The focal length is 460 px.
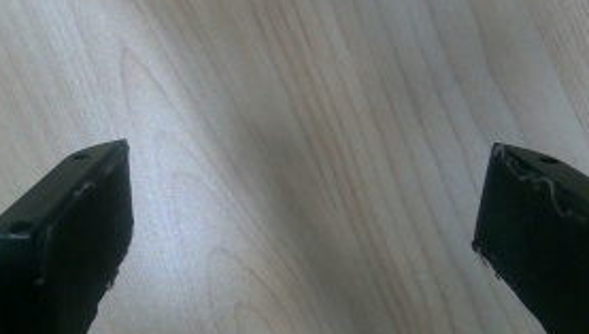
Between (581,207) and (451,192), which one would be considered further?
(451,192)

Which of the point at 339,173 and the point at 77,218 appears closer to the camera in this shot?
the point at 77,218

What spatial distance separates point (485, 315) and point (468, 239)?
0.091ft

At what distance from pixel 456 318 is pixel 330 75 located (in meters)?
0.095

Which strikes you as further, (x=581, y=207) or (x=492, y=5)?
(x=492, y=5)

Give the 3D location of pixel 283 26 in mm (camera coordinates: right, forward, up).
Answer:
(-4, 156, 48)

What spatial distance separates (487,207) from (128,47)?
122 millimetres

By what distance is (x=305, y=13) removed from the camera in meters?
0.155

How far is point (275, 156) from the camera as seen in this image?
16.0cm

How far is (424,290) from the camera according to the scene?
166 millimetres

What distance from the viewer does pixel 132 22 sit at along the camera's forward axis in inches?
6.05

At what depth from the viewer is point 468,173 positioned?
162 mm

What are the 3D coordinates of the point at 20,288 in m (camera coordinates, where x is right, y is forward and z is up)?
(-0.039, 0.063, -0.017)

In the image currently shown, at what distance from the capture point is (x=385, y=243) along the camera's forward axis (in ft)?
0.537

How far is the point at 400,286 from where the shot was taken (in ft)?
0.542

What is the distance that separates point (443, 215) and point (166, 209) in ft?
0.313

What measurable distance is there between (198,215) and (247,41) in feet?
0.205

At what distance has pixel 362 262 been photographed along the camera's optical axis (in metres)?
0.164

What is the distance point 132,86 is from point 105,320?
0.276ft

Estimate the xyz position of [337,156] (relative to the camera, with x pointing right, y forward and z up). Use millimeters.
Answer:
(14, 160, 4)

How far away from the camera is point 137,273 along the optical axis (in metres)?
0.162
